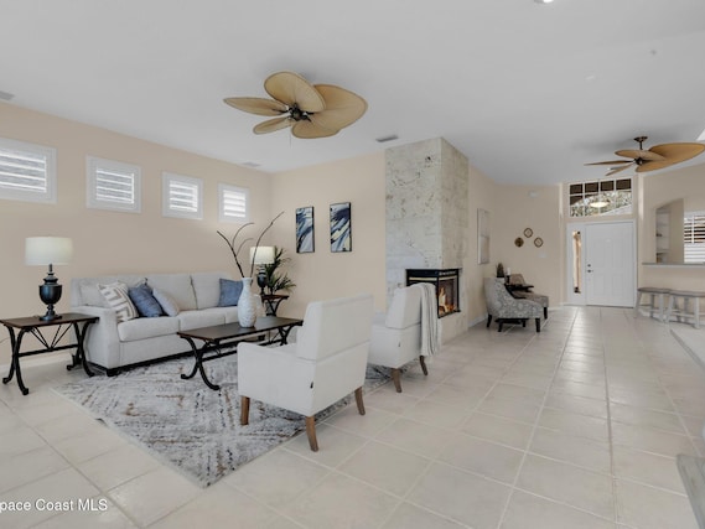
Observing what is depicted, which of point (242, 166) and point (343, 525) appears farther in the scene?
point (242, 166)

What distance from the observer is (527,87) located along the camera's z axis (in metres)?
3.65

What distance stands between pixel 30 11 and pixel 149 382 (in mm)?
3042

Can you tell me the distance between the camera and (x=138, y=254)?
485 cm

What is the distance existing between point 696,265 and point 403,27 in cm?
704

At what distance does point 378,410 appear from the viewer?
2.87 meters

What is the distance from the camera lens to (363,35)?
9.07ft

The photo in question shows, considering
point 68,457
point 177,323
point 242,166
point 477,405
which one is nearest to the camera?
point 68,457

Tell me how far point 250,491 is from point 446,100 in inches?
153

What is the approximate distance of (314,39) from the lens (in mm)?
2792

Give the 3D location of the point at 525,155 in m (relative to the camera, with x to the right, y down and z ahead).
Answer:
(2.76, -1.74, 5.98)

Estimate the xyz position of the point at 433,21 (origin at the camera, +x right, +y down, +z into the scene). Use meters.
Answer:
(0.57, -1.73, 2.63)

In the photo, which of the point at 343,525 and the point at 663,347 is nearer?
the point at 343,525

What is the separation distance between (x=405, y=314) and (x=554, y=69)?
2.54m

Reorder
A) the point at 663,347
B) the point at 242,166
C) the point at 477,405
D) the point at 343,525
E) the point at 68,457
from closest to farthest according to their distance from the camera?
the point at 343,525 < the point at 68,457 < the point at 477,405 < the point at 663,347 < the point at 242,166

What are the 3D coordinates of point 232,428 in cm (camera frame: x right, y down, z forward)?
(-84, 114, 250)

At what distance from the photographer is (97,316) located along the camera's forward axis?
363cm

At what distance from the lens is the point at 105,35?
2686 mm

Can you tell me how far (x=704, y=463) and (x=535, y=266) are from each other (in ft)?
22.5

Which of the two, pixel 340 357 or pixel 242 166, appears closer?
pixel 340 357

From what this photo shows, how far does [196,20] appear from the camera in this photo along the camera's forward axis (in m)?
2.56

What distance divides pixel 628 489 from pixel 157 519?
7.55ft

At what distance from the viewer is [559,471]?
2.08m
